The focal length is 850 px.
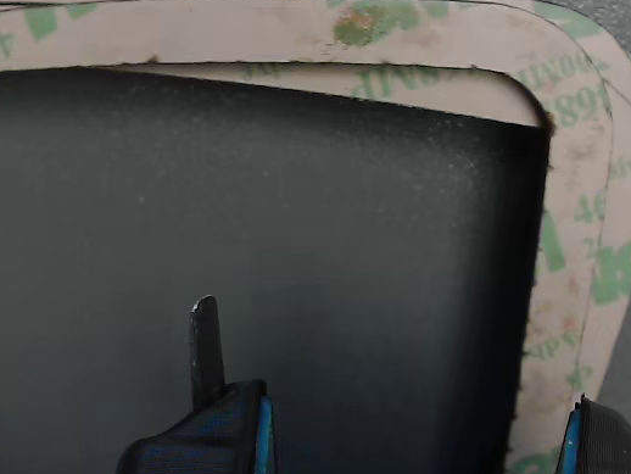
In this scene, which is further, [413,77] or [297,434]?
[297,434]

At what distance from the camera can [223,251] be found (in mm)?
176

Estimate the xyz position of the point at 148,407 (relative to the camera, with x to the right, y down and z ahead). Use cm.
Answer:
(-3.9, 4.0, 19.0)

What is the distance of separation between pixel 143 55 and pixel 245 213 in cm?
5.1

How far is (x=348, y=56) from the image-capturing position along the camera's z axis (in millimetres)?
129

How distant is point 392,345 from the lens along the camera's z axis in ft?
0.591

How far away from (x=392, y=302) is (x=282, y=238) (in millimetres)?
27

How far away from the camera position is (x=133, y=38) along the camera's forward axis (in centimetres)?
13.0

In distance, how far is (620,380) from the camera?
180 millimetres

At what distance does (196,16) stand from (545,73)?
56 millimetres

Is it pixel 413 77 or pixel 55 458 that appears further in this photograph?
pixel 55 458

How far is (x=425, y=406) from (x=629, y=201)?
7.0cm

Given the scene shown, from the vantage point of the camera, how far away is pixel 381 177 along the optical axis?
168 mm

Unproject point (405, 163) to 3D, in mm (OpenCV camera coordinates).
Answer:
(18, -15, 167)

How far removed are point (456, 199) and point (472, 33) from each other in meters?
0.048

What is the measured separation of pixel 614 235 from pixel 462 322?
44mm

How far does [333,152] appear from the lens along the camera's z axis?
0.167 metres

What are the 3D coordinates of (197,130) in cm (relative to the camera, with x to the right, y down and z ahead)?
(-2.4, -2.1, 16.7)

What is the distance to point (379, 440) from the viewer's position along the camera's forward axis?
18.9cm

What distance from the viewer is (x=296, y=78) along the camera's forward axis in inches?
5.36

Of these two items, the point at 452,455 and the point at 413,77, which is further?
the point at 452,455
